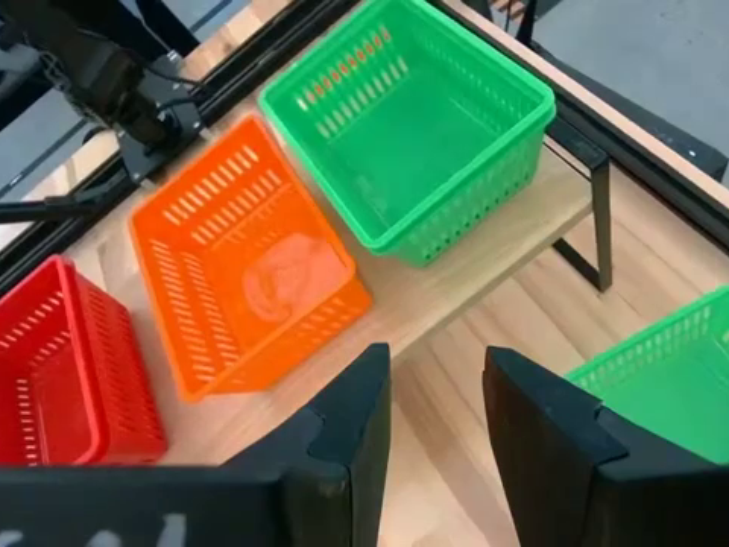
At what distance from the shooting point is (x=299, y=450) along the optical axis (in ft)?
0.203

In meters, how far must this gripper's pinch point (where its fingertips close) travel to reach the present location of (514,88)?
0.193

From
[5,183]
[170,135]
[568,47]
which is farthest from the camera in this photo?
[5,183]

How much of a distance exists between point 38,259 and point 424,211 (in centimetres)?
67.1

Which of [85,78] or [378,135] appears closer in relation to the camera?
[378,135]

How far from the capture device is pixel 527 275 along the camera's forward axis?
41.7 cm

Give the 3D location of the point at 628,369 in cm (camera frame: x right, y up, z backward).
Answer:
(18.8, -6.9, -33.8)

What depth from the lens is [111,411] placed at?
285 millimetres

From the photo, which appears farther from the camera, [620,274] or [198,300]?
[620,274]

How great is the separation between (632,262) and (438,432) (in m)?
0.209

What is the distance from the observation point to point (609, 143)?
1.365 ft

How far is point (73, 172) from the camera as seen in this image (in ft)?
2.608

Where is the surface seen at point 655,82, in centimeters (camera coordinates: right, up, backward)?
(81.5, 53.4, -132.1)

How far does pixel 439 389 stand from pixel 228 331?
18.2 cm

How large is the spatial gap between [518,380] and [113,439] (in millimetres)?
258

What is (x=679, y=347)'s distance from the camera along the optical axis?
0.336 m

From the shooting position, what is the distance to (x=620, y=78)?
137.4cm

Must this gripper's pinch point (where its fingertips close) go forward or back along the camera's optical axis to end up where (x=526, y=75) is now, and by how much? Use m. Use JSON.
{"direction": "forward", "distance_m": 0.133}

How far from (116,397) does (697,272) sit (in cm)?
41.0

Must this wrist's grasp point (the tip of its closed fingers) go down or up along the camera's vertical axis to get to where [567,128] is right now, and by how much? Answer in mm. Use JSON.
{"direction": "up", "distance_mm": 94}

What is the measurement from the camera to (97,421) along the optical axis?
271mm

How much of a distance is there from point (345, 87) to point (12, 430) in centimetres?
32.6

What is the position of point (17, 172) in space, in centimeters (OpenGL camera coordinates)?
(-176.7, 51.7, -261.2)

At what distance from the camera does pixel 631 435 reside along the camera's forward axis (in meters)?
0.063

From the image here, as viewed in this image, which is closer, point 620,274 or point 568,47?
point 620,274

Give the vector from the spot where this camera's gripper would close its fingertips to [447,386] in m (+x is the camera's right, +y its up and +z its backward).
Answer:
(0.053, -0.076, -0.302)

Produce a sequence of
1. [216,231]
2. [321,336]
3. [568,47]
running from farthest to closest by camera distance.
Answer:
[568,47] → [216,231] → [321,336]
